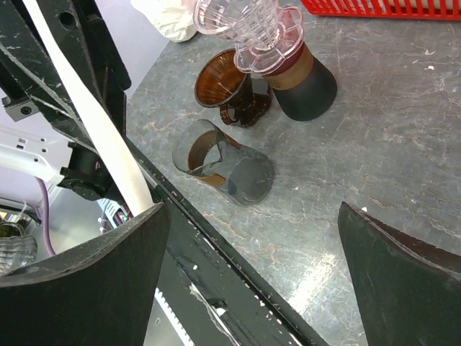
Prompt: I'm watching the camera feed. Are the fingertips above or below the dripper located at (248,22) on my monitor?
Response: below

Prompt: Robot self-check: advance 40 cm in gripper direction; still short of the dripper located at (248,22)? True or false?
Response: false

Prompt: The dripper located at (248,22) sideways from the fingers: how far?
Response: left: 0.4 cm

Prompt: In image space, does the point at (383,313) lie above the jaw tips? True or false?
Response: false

